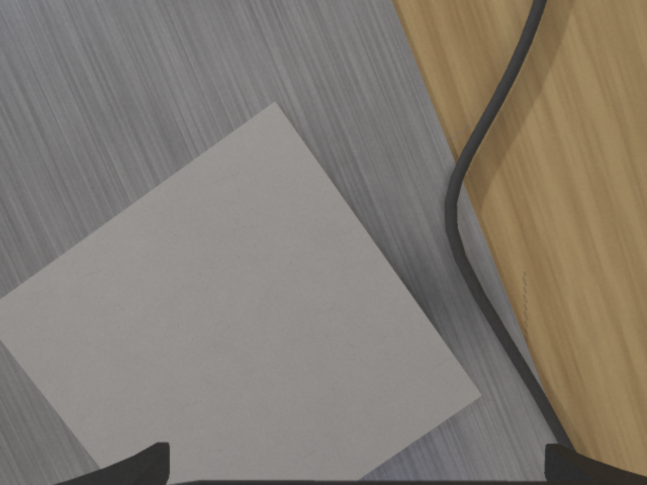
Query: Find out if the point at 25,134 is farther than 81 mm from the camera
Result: Yes
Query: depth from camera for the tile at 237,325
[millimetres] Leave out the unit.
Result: 191
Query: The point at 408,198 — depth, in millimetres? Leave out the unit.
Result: 190
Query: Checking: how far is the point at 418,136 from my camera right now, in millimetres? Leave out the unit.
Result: 189
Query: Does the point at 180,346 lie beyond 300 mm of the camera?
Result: No
